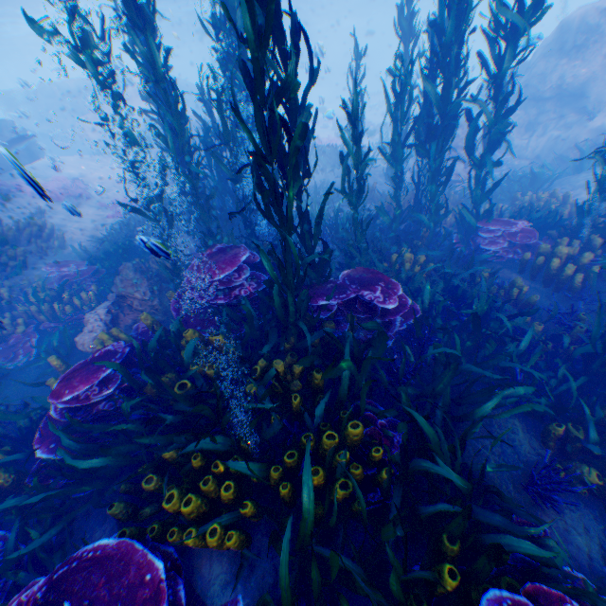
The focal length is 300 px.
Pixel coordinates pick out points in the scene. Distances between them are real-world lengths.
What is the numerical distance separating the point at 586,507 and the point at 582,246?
5.31 meters

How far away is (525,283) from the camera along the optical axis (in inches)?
252

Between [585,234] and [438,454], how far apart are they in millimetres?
6383

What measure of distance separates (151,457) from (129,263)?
3.98 meters

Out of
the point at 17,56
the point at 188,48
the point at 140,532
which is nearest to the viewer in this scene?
the point at 140,532

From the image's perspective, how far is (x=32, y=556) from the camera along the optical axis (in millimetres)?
3090

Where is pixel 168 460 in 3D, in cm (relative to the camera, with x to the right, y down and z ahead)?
(-145, 170, 326)

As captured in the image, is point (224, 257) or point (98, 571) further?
point (224, 257)

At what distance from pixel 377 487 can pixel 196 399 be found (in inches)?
85.6

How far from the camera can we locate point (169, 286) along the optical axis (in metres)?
7.07

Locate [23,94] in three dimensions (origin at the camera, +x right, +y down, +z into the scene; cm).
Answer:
(-2231, -1665, 2416)

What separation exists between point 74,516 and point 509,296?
7.34 m

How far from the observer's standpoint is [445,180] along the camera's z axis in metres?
6.61

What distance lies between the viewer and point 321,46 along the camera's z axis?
12688 millimetres

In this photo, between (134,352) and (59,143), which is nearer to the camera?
(134,352)

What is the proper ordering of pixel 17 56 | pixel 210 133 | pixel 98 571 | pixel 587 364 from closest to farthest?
pixel 98 571
pixel 587 364
pixel 210 133
pixel 17 56

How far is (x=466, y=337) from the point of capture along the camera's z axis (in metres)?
5.00

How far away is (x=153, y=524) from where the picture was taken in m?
2.87

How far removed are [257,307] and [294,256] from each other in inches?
75.1

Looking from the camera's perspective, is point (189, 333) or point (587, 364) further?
point (587, 364)

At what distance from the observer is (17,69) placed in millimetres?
57969

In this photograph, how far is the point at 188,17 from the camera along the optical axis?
3862 centimetres

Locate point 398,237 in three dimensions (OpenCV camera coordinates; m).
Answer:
(2.19, -1.52, 6.98)
